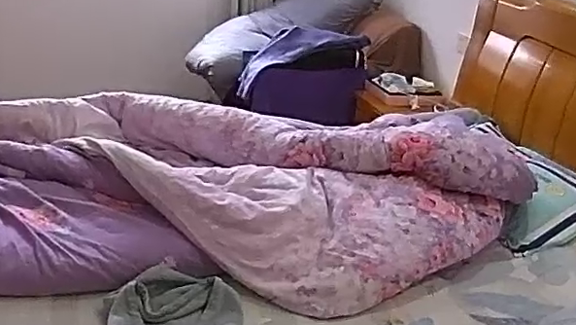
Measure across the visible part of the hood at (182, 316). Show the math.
True span ≈ 27.2 cm
Endpoints: (108, 314), (243, 319)
Span in the image = √((243 - 108)² + (319 - 314)²) = 135 px
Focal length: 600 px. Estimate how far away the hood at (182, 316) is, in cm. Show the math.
Distance = focal length × true span / span in the image = 600 × 27.2 / 135 = 120.9 cm
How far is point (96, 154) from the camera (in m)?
1.500
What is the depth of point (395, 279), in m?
1.281
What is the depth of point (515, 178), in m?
1.405
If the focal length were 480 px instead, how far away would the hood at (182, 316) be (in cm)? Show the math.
Distance = focal length × true span / span in the image = 480 × 27.2 / 135 = 96.7 cm
